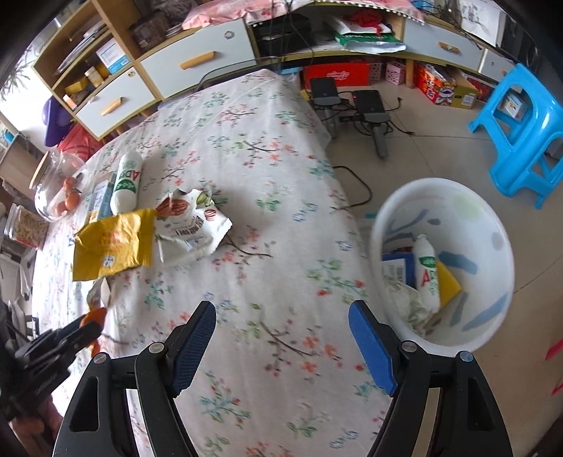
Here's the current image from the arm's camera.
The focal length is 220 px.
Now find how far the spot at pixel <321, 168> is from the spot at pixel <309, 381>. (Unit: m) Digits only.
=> 0.193
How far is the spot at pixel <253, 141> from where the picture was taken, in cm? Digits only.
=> 22.9
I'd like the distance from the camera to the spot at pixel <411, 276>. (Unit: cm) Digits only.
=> 26.3
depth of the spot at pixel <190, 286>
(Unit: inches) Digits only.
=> 7.3
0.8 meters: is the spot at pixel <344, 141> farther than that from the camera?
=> No
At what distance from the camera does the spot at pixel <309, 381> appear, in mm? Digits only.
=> 141
